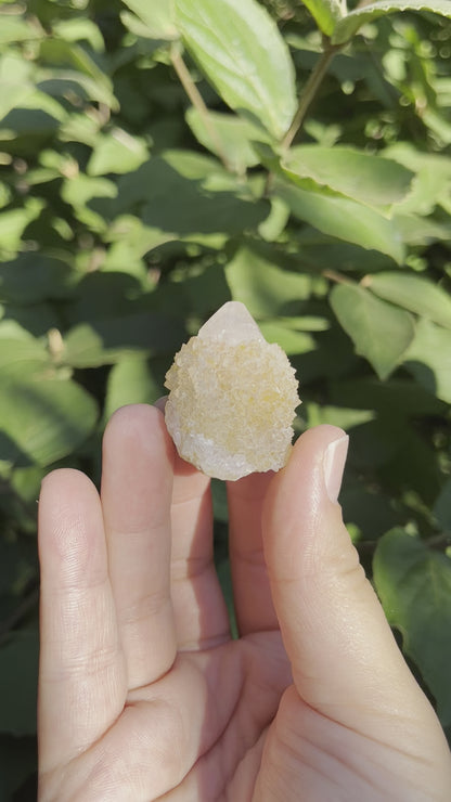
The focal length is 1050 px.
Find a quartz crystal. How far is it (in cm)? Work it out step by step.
Pixel: (232, 397)
Edge pixels: (226, 304), (236, 477)
Span in pixels = √((236 - 226)² + (477 - 304)²) = 173 px
Real span ≈ 3.5 cm
Depth = focal length · real span / span in pixels = 1050 · 3.5 / 173 = 21.2 cm
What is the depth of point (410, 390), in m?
0.269
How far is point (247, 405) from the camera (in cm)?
20.9
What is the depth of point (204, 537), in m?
0.247
